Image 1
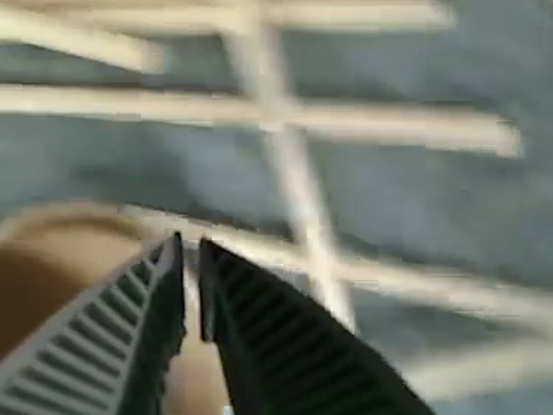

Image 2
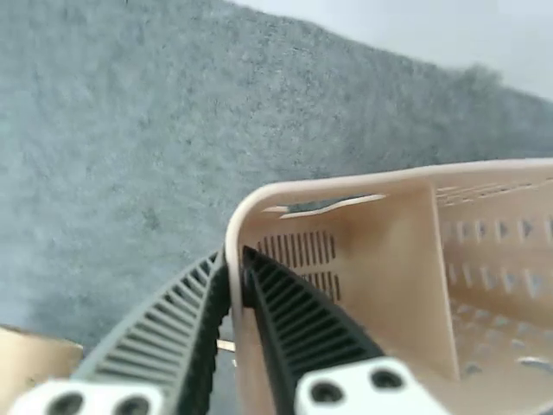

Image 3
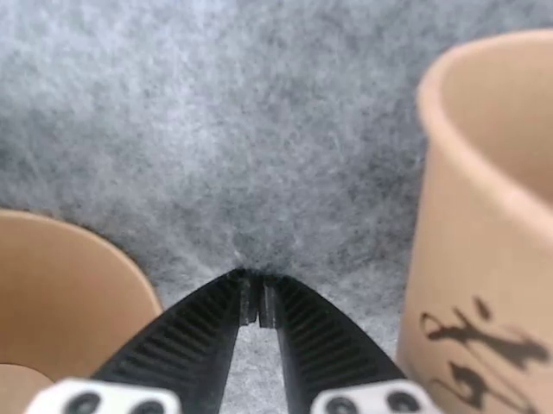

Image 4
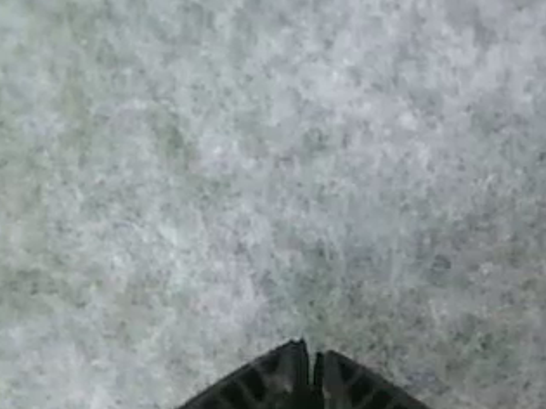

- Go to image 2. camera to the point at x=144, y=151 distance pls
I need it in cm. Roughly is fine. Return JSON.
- {"estimate_cm": 30}
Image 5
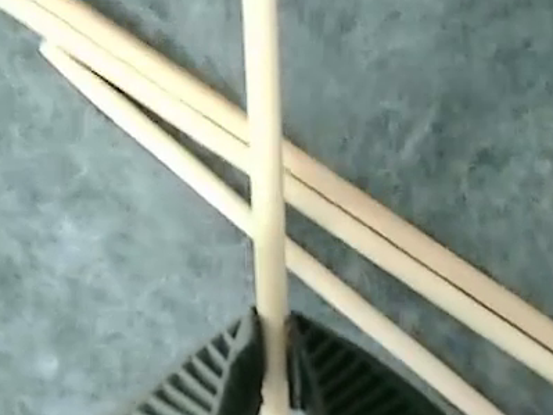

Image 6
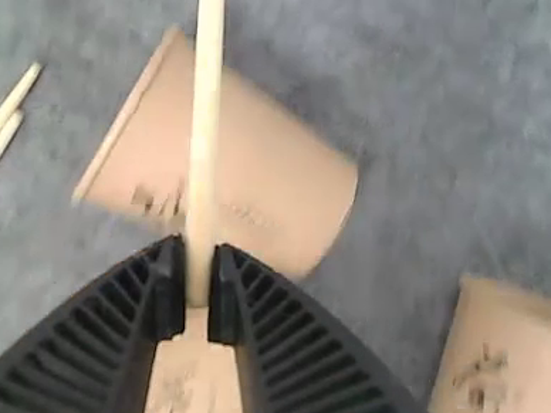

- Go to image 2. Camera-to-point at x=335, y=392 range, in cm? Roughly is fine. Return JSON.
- {"estimate_cm": 7}
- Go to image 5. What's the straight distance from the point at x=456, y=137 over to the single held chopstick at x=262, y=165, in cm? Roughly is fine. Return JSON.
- {"estimate_cm": 5}
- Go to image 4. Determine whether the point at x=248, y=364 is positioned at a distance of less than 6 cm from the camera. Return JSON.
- {"estimate": false}
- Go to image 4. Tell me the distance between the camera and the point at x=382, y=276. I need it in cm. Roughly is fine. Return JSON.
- {"estimate_cm": 12}
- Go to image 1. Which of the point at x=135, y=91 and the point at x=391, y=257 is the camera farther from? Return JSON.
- {"estimate": "point at x=391, y=257"}
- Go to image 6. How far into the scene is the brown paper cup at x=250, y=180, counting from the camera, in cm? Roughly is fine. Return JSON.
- {"estimate_cm": 21}
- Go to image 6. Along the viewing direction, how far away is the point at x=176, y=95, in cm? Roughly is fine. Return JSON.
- {"estimate_cm": 20}
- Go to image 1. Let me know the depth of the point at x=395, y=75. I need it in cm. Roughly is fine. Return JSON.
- {"estimate_cm": 14}
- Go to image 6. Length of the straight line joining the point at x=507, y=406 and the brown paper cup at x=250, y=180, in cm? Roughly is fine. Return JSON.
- {"estimate_cm": 13}
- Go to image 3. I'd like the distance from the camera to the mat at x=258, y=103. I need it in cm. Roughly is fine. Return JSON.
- {"estimate_cm": 15}
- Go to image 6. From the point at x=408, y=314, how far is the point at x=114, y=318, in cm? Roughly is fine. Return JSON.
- {"estimate_cm": 21}
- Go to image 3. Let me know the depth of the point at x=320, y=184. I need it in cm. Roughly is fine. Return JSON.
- {"estimate_cm": 17}
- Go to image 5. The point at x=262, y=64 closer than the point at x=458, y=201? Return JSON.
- {"estimate": true}
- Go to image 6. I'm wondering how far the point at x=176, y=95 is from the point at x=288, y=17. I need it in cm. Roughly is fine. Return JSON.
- {"estimate_cm": 9}
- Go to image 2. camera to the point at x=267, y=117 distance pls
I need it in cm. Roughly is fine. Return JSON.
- {"estimate_cm": 31}
